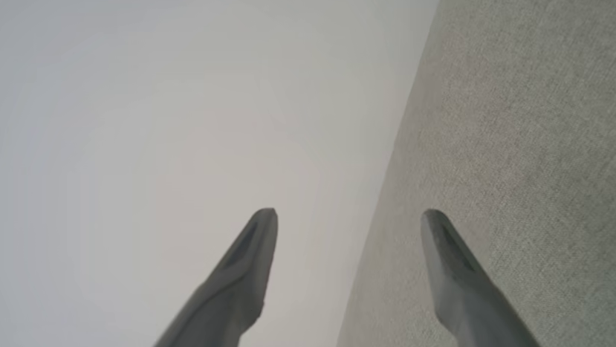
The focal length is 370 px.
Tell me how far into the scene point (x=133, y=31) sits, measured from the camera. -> 49.7 cm
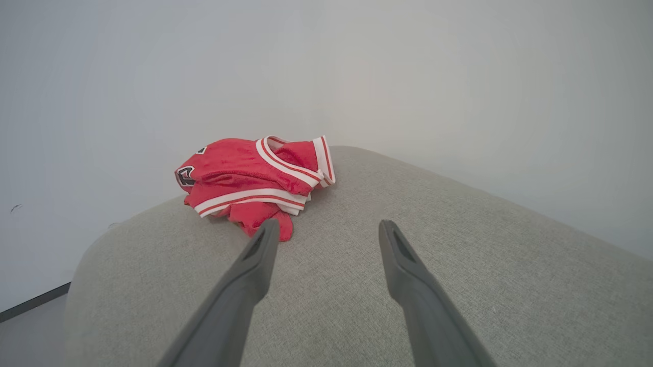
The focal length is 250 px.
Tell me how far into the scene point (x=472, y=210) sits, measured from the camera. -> 27.8 cm
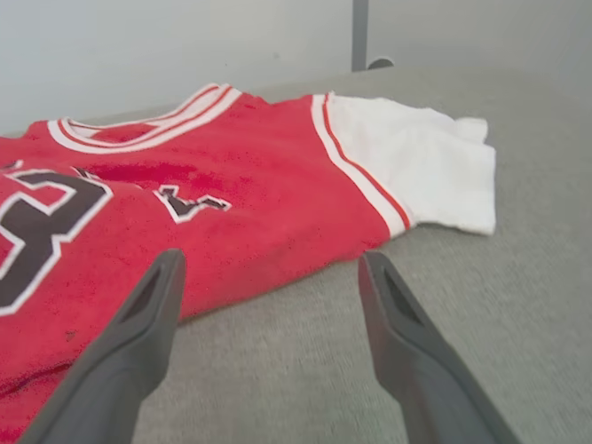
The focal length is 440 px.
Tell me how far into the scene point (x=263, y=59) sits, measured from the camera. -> 54.6 cm
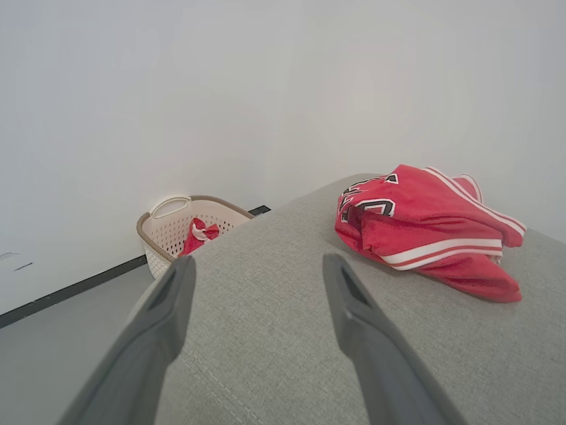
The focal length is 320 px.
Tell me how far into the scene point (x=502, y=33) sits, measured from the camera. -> 58.0 cm
